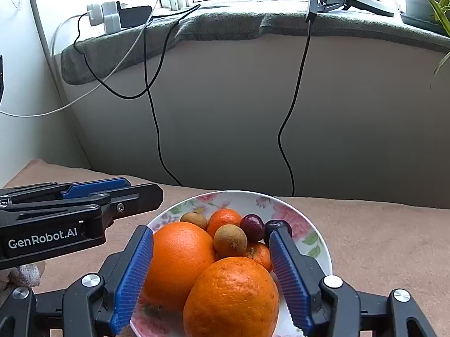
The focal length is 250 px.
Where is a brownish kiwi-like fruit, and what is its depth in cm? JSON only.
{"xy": [229, 241], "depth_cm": 18.4}
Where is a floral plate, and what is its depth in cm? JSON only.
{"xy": [159, 329], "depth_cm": 16.4}
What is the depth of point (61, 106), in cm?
51.1
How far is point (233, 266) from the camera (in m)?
0.14
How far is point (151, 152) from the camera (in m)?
0.50
